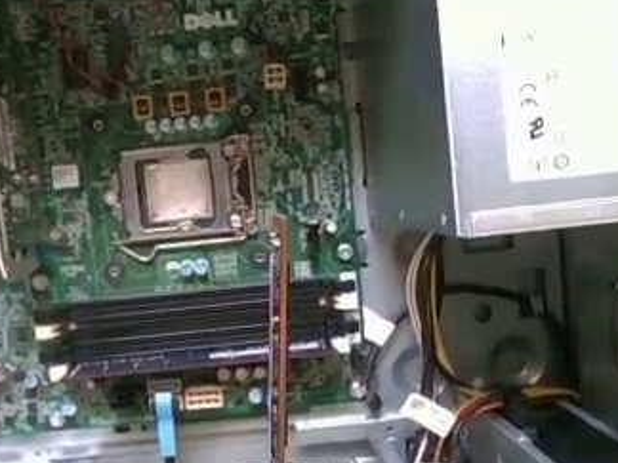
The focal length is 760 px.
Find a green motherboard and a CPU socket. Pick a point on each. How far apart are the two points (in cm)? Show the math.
Green motherboard: pixel (163, 113), depth: about 38.0 cm
CPU socket: pixel (184, 189), depth: about 37.9 cm
Difference in the image plane: about 4.0 cm
Depth difference = 38.0 - 37.9 = 0.1 cm
Straight-line distance = sqrt(difference in the image plane^2 + depth difference^2) = sqrt(4.0^2 + 0.1^2) = 4.0 cm
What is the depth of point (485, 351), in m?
0.399
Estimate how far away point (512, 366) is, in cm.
40.1
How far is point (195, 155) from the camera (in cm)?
37.6
